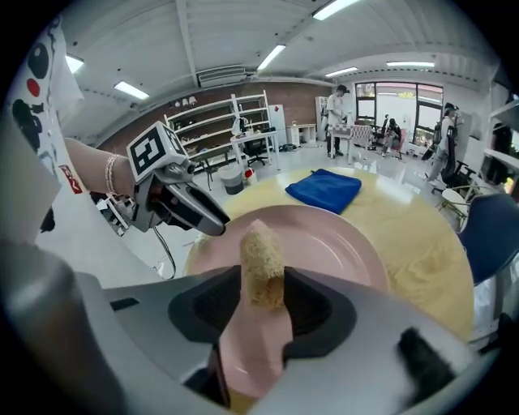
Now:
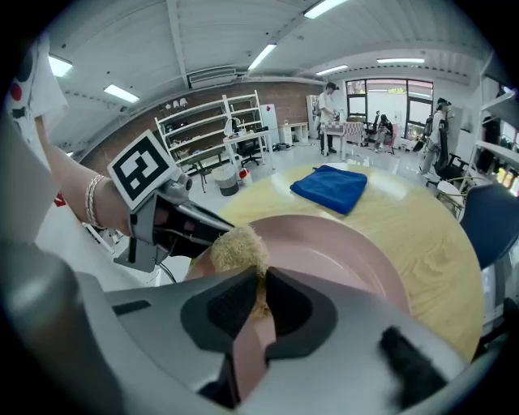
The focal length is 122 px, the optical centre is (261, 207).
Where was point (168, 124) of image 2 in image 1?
[177, 121]
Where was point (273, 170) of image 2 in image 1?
[278, 171]
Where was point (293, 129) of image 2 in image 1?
[300, 130]
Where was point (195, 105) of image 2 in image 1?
[204, 104]
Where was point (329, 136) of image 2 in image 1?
[336, 139]
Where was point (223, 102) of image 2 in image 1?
[232, 101]
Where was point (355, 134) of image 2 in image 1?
[362, 137]
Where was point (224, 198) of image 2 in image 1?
[228, 197]
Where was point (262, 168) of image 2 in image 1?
[268, 168]
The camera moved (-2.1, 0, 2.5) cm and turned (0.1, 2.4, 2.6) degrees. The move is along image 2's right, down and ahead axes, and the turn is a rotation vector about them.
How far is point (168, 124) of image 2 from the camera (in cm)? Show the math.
Match in image 1: (177, 121)
Lens distortion: too large to triangulate
Estimated depth: about 276.2 cm
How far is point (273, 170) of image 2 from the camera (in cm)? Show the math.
Match in image 1: (278, 171)
Lens distortion: small
Without the rotation = (278, 171) rotated by (-0.1, -2.4, -2.6) degrees = (271, 171)
Parallax in x = 271 - 273 = -2 px, too small to triangulate
Estimated depth: about 253.5 cm
